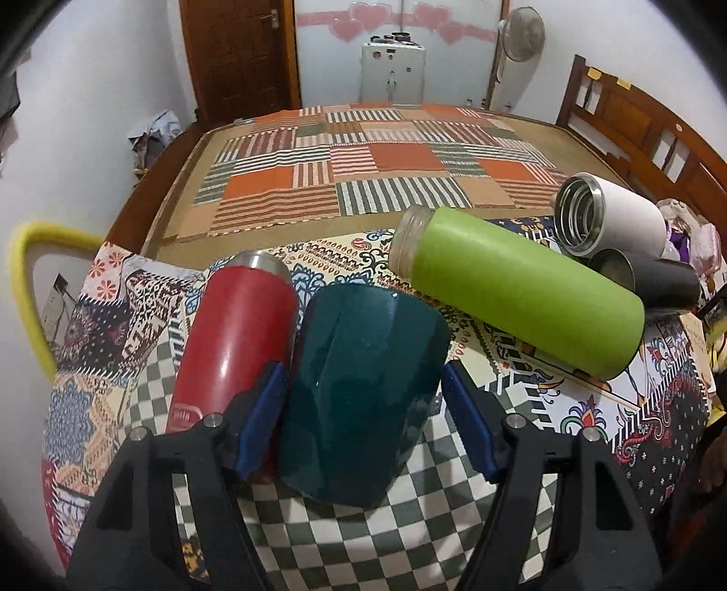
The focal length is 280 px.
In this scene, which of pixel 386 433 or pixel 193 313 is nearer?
pixel 386 433

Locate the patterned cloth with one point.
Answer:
(318, 537)

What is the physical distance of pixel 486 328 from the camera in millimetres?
182

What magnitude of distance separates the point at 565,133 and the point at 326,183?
149.8 centimetres

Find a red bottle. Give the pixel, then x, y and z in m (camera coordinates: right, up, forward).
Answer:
(236, 346), at (-0.058, -0.024, 0.116)

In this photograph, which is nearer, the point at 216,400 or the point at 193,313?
the point at 216,400

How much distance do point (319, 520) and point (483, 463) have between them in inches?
4.08

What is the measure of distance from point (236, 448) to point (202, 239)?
556 millimetres

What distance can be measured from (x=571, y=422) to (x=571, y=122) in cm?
179.0

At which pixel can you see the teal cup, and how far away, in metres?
[364,391], 0.095 metres

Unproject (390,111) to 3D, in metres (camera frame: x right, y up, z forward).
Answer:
(0.106, 0.719, 0.939)

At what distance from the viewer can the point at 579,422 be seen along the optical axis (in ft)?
0.434

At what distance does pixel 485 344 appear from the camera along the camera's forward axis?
0.572ft

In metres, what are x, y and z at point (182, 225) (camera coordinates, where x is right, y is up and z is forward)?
(-0.422, 0.155, 0.535)

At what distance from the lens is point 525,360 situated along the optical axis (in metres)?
0.165

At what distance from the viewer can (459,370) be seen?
0.103m

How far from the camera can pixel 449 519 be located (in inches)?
4.26

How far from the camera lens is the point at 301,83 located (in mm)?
1470

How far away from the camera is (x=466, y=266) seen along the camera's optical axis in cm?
15.1

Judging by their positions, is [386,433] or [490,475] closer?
[490,475]
